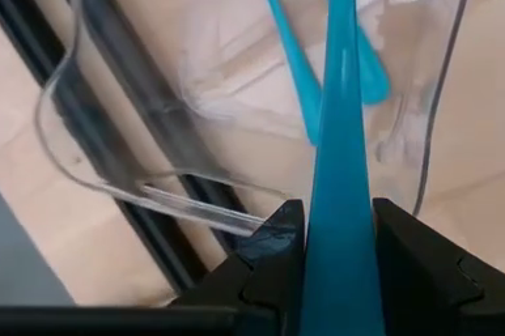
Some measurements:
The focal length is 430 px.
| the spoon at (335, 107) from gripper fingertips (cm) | 3.2 |
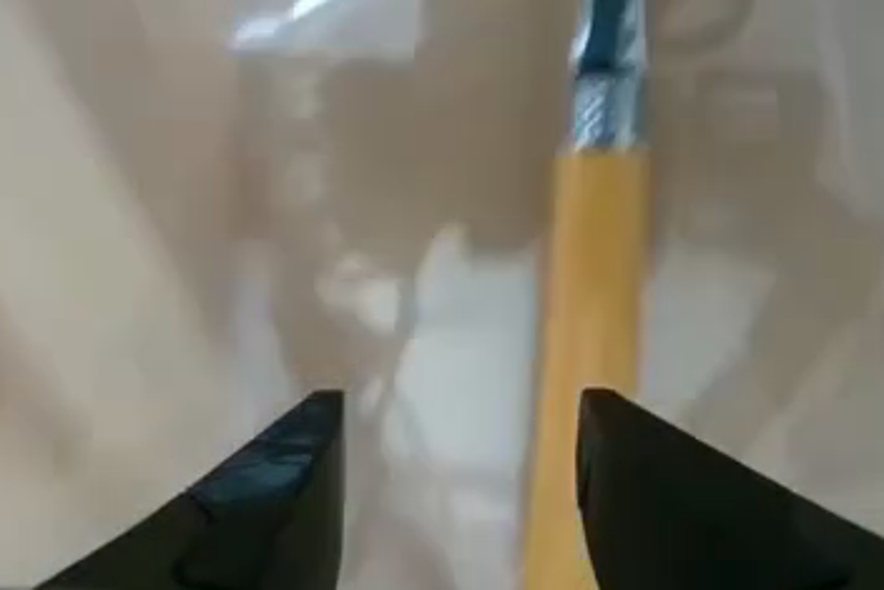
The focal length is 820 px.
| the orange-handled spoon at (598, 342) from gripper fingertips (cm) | 4.1 |
